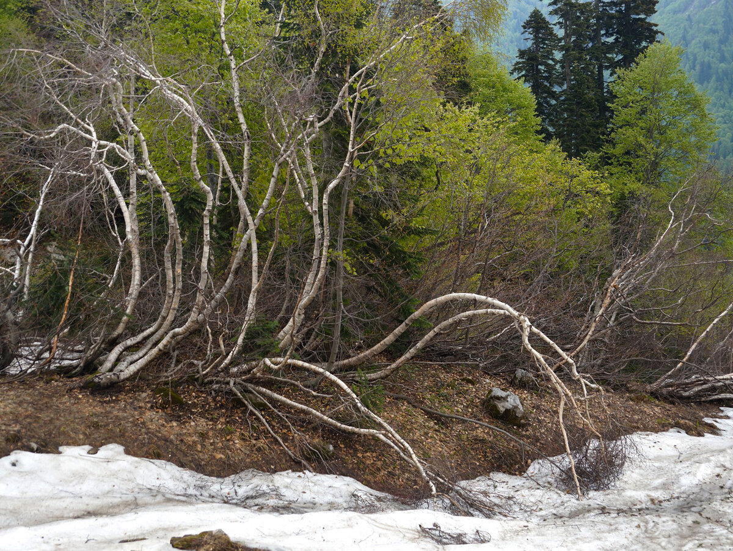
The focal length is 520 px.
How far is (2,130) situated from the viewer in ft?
23.0

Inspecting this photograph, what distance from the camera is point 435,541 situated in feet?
15.8

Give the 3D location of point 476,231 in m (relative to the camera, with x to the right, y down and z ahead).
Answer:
(2.79, -1.12, 13.20)

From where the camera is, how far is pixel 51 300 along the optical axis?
674 cm

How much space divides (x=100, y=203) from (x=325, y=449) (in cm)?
797

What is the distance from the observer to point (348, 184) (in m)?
7.99

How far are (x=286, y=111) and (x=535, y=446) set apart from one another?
7.14 m

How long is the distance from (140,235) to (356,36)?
504 centimetres

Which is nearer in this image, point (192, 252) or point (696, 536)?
point (696, 536)

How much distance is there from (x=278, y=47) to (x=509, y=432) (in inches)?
314

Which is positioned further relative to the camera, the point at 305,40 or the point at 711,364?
the point at 711,364

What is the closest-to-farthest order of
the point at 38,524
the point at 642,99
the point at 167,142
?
the point at 38,524 < the point at 167,142 < the point at 642,99

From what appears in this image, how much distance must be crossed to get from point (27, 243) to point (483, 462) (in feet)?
24.5

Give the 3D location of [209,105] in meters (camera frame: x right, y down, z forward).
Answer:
(-2.31, -2.50, 7.64)

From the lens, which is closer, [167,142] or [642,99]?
[167,142]

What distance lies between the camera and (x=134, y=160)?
6883 mm

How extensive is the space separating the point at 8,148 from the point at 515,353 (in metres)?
10.3

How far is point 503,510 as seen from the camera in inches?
244

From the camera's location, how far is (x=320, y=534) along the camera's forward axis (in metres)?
4.59

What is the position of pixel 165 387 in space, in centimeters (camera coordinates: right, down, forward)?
(-267, 149, 690)

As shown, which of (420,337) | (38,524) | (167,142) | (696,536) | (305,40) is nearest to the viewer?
(38,524)

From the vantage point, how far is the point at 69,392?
642cm

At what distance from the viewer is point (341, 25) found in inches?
333
